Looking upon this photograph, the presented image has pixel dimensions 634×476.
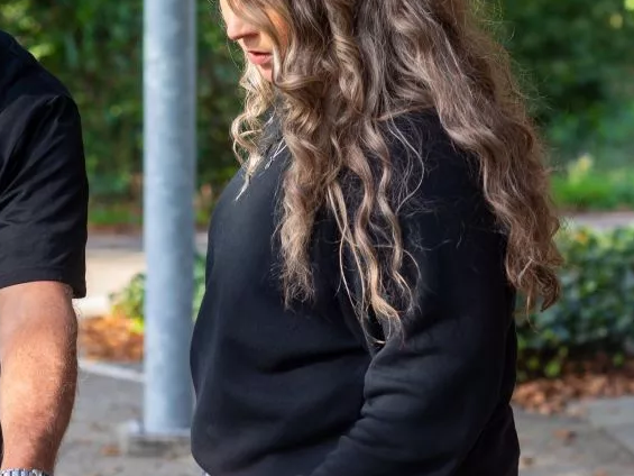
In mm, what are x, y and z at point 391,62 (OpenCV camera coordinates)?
(87, -206, 2073)

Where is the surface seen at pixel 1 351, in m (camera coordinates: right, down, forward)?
(-0.50, 0.18, 2.75)

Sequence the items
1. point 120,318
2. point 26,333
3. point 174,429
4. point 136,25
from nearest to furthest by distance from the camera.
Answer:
point 26,333
point 174,429
point 120,318
point 136,25

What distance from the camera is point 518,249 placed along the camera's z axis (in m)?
2.04

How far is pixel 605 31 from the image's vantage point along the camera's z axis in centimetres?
2161

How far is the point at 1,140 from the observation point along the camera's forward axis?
2845mm

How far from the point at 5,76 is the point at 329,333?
107cm

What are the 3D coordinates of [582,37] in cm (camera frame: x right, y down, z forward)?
(317, -239, 2125)

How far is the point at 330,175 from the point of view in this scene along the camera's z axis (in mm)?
2007

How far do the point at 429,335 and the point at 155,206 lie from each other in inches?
230

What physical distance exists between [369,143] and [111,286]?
11.7 meters

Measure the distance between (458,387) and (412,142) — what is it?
0.93 feet

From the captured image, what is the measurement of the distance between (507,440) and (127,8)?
16541 millimetres

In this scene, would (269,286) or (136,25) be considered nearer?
(269,286)

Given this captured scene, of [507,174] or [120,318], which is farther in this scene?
[120,318]

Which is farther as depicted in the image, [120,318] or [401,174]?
[120,318]

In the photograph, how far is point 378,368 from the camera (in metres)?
2.00

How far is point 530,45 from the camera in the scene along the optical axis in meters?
20.8

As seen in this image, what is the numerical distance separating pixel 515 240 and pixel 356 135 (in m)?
0.22

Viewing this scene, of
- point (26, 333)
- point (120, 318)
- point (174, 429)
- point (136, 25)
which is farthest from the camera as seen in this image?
point (136, 25)

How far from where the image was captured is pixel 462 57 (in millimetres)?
2125

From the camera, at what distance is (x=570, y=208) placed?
2153cm

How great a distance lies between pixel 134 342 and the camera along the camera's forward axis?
11118mm
